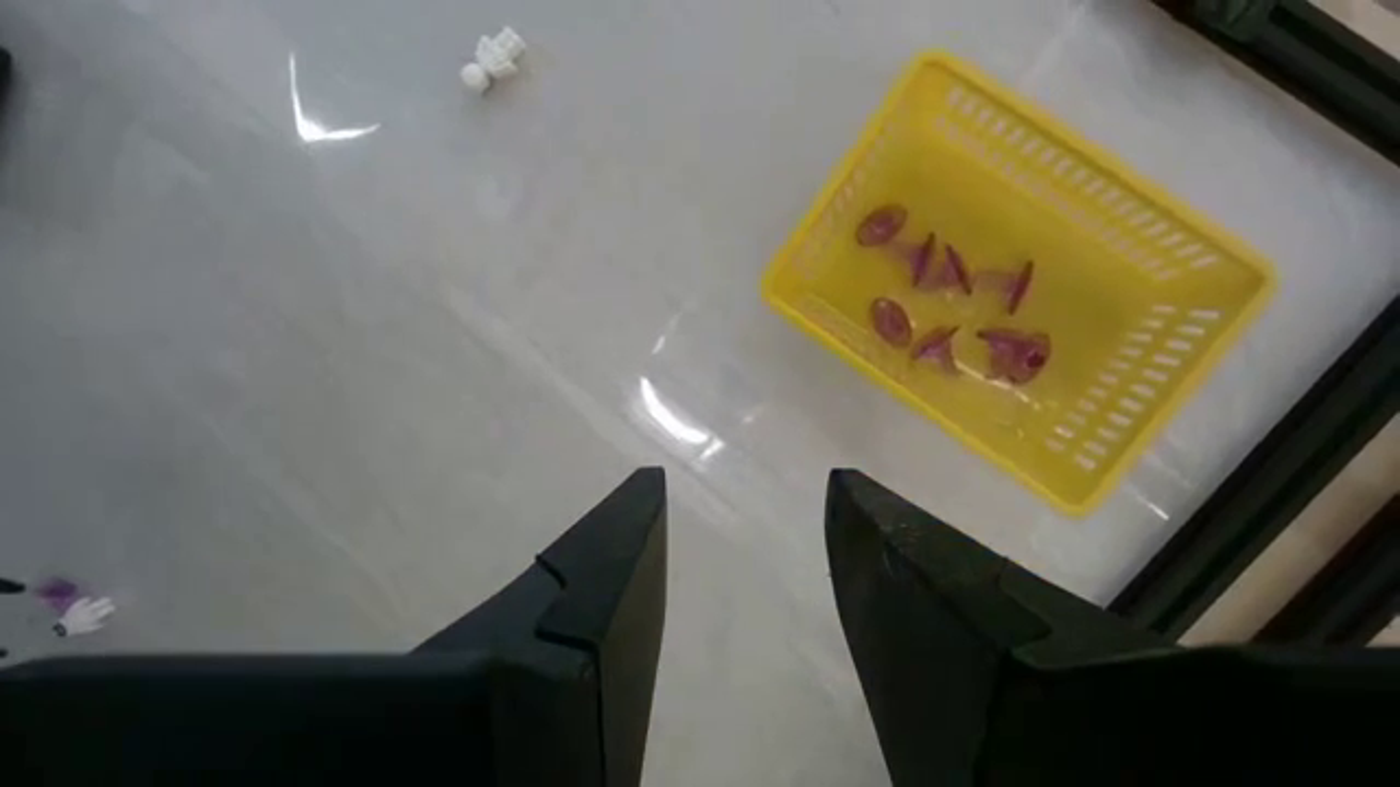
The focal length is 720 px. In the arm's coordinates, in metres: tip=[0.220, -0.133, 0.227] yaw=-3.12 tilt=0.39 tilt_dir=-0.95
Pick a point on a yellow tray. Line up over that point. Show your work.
Yellow tray: at (1138, 416)
Spot straight below the gripper: (828, 413)
Gap right in the picture ~ 0.118 m
Gap up in the picture ~ 0.003 m
Picture right, in the arm's axes = (cos(yaw), sin(yaw)) = (cos(-3.12), sin(-3.12)) = (-1.000, -0.022)
Picture up, in the arm's axes = (-sin(yaw), cos(yaw)) = (0.022, -1.000)
Move = gap right * picture right + gap up * picture up = 0.118 * (-1.000, -0.022) + 0.003 * (0.022, -1.000) = (-0.118, -0.006) m
New position = tip + move = (0.220, -0.133) + (-0.118, -0.006) = (0.102, -0.139) m
Distance to move = sqrt((-0.118)**2 + (-0.006)**2) = 0.118 m
Lined up before the move (within 0.02 m)? 0.118 >= 0.02, so no
